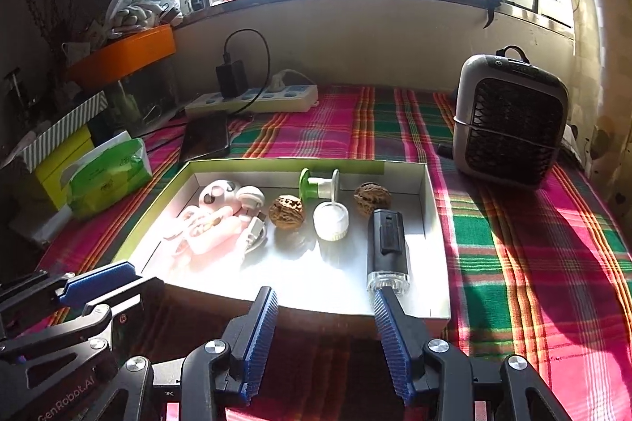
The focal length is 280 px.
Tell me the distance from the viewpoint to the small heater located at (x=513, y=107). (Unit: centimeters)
19.2

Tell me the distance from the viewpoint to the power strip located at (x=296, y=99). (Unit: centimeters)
40.2

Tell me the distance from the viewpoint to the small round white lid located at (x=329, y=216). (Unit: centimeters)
21.3

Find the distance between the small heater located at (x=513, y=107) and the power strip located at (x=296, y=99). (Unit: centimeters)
31.4

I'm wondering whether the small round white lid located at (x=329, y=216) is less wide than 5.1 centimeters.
yes

